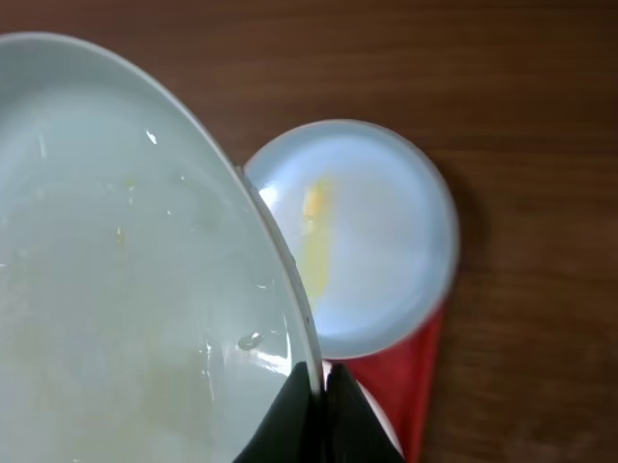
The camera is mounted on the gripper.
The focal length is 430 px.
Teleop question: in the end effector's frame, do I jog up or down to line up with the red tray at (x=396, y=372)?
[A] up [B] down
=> B
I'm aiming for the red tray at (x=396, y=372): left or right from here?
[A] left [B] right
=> B
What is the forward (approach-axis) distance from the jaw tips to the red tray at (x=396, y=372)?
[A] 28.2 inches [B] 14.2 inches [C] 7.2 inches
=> C
